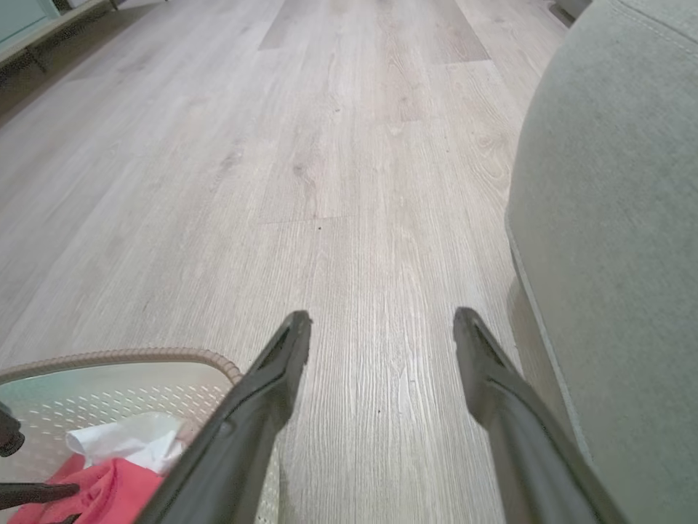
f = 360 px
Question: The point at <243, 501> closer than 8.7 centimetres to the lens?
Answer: yep

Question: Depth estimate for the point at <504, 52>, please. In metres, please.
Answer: 1.017

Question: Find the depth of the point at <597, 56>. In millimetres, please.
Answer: 227

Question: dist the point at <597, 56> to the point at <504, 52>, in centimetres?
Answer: 96.5

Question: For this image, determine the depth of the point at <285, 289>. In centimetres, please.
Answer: 55.6

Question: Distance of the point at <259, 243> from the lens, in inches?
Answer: 25.0

